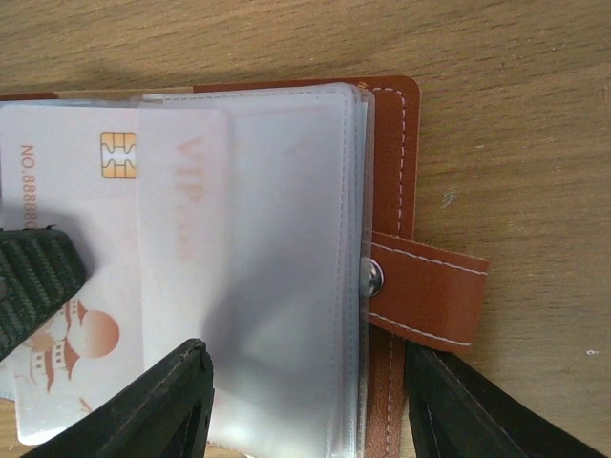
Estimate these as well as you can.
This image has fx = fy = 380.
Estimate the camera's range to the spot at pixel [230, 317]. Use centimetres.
The depth is 9.3 centimetres.
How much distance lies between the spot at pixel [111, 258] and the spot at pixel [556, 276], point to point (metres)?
My estimate is 0.110 metres.
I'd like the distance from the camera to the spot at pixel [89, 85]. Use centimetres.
About 11.0 centimetres.
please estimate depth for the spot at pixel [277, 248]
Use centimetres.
8.7 centimetres or so.
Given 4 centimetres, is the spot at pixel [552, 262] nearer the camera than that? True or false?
false
